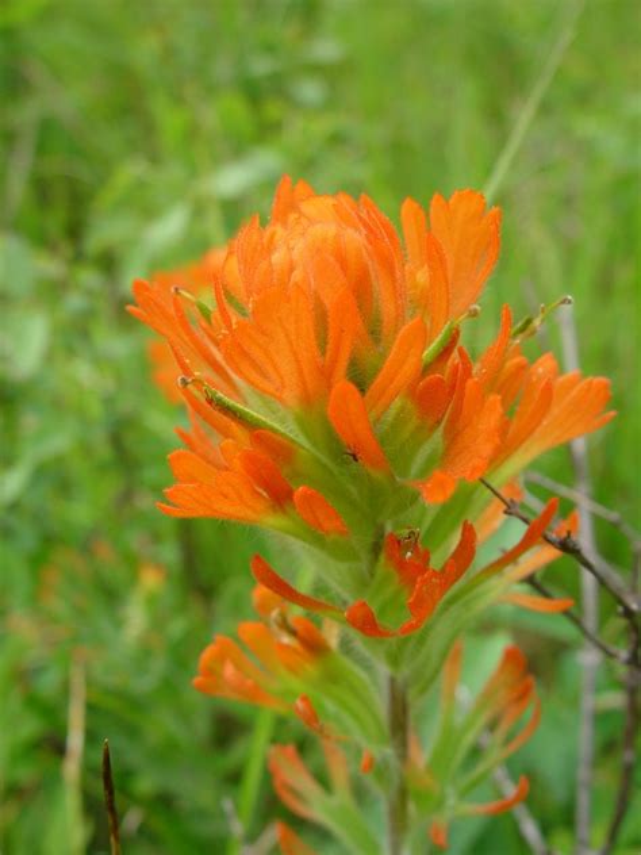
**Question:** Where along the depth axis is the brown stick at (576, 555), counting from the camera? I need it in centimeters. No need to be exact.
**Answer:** The brown stick at (576, 555) sits about 19 centimeters away.

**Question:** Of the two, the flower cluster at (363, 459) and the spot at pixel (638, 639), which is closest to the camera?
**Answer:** The flower cluster at (363, 459), it seems.

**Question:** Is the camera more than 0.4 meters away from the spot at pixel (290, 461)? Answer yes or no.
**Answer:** No

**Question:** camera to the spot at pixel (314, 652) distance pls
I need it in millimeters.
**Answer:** I'd estimate 196 millimeters.

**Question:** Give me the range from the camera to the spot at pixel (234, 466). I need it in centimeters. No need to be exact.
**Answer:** Estimated at 17 centimeters.

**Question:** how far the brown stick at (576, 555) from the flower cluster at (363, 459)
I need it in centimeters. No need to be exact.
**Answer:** approx 3 centimeters

